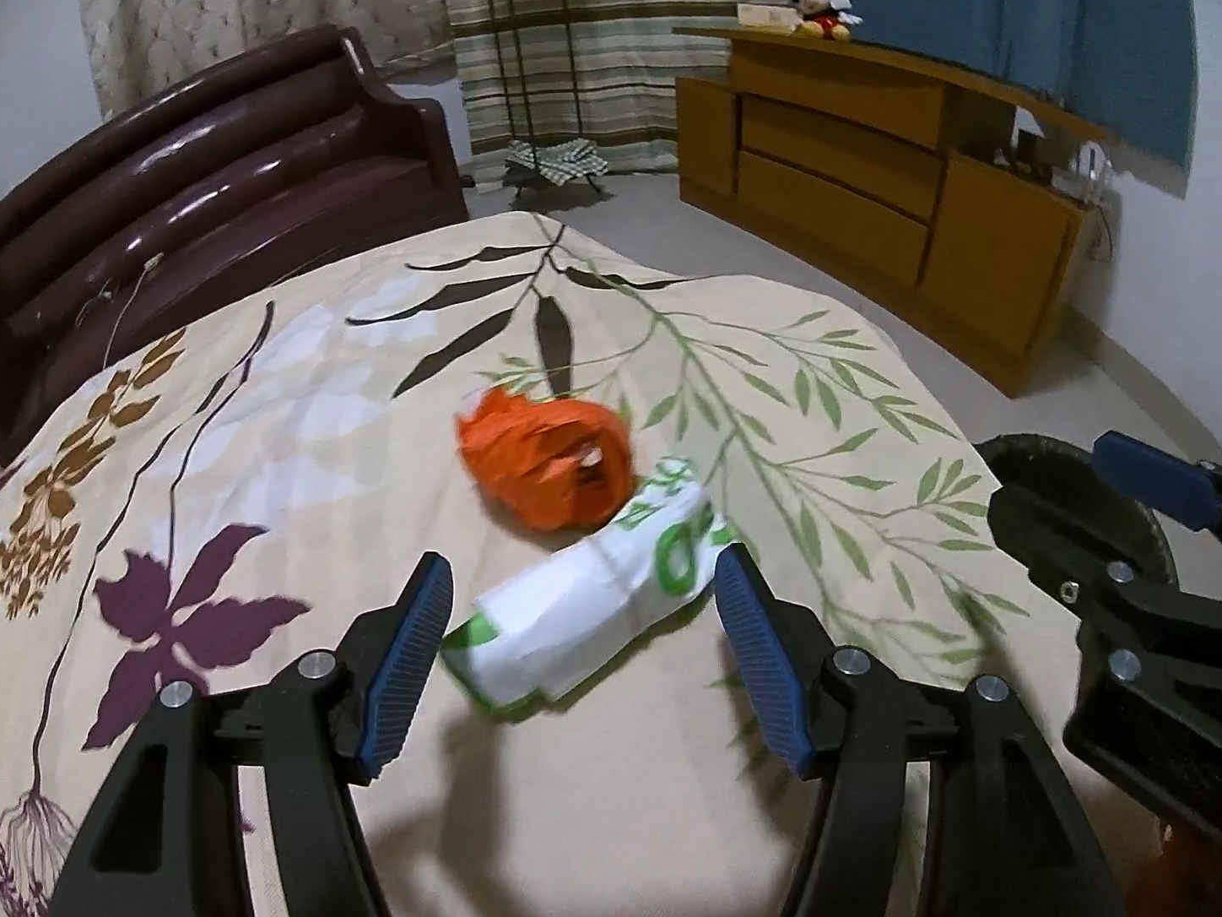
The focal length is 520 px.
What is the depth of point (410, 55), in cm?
170.7
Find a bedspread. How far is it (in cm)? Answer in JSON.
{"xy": [305, 405], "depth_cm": 22.3}
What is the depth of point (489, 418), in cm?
16.2
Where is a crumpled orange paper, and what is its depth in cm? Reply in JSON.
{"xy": [546, 469], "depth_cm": 14.7}
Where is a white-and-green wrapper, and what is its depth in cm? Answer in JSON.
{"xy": [601, 608], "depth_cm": 11.9}
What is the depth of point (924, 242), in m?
0.99
